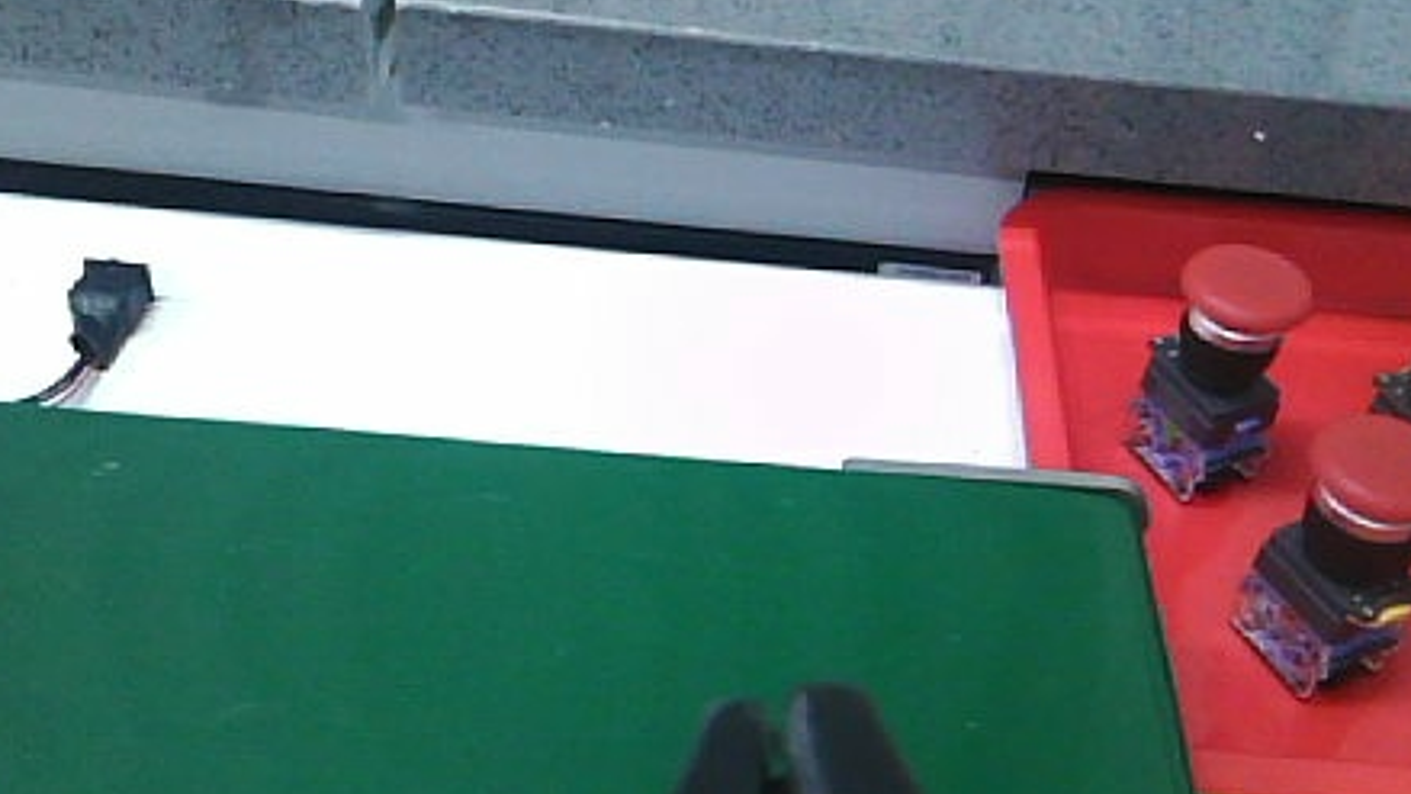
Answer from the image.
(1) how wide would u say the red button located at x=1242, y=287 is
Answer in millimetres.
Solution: I'd estimate 36 mm.
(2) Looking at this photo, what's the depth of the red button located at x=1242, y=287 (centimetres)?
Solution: Looks like 46.1 cm.
